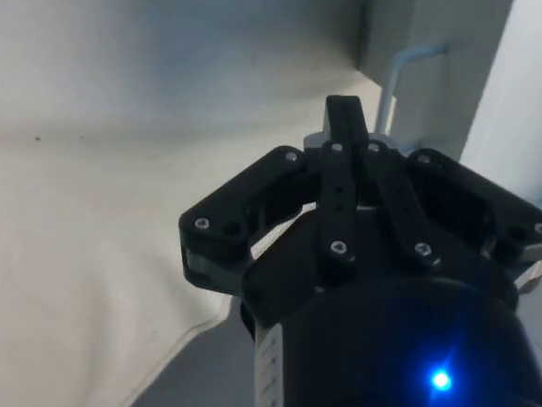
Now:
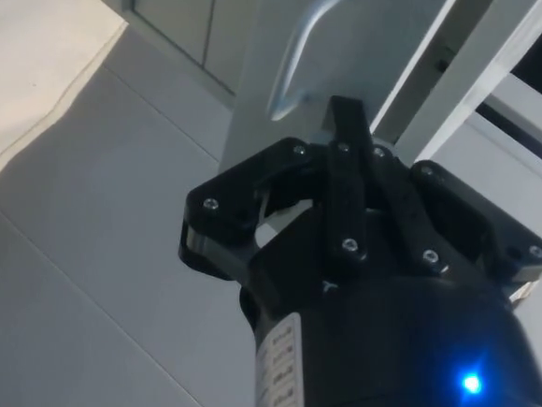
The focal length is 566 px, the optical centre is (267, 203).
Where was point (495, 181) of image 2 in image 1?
out of view
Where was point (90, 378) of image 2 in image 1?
out of view
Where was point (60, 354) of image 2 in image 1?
out of view
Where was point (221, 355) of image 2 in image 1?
out of view
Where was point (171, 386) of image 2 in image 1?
out of view
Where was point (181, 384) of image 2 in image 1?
out of view
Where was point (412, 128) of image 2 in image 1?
out of view
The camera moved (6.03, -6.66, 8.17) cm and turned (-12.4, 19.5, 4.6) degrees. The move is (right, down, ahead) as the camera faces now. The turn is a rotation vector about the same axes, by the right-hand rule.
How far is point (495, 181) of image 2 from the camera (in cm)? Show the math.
In image 1: out of view, so can't triangulate
Depth ≈ 113.4 cm
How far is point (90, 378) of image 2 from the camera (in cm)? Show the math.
In image 1: out of view, so can't triangulate
Depth ≈ 117.7 cm
